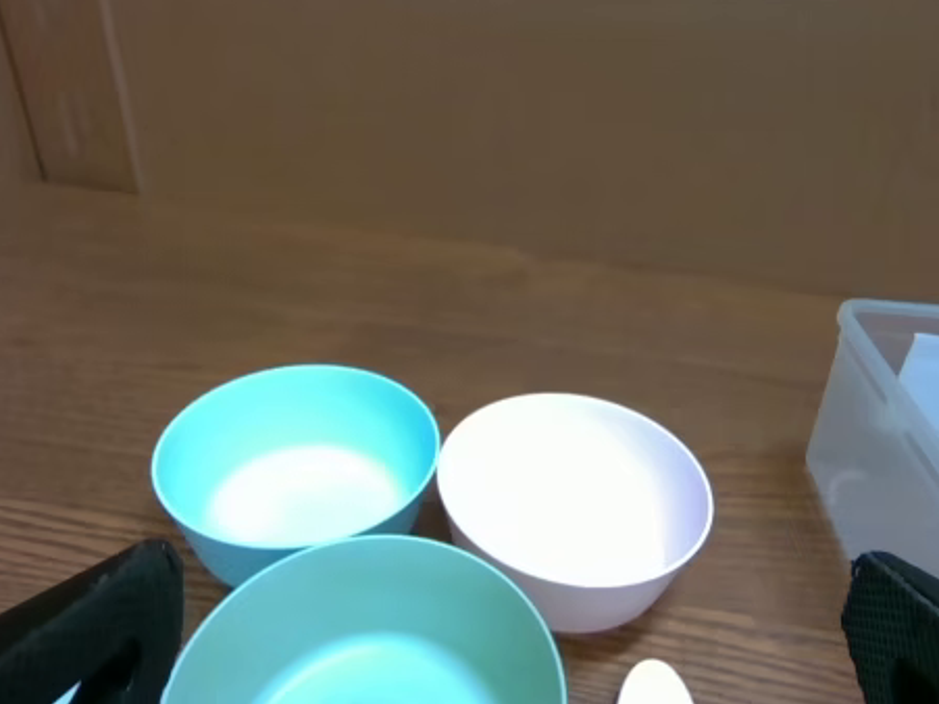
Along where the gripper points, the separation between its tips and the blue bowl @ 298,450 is 217 millimeters.
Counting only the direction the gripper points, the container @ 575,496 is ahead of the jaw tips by 201 millimeters.
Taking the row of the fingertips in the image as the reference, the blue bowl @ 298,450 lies above it.
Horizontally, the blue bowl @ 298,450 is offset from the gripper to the left.
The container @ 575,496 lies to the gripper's right.
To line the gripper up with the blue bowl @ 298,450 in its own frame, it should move 115 millimeters left and 135 millimeters down.
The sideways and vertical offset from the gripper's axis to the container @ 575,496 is 28 millimeters right and 151 millimeters down.
